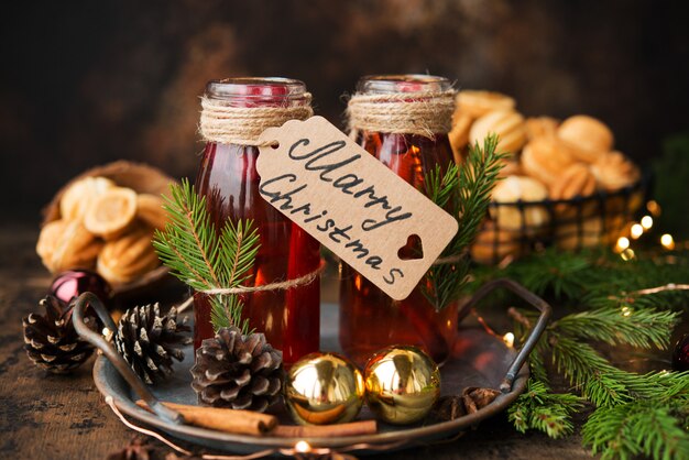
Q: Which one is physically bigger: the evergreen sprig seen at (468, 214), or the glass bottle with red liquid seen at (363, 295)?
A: the glass bottle with red liquid
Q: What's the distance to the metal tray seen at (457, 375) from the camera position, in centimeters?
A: 60.4 centimetres
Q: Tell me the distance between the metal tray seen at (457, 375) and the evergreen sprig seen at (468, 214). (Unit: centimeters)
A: 8.1 centimetres
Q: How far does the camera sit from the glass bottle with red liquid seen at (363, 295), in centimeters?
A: 61.0 centimetres
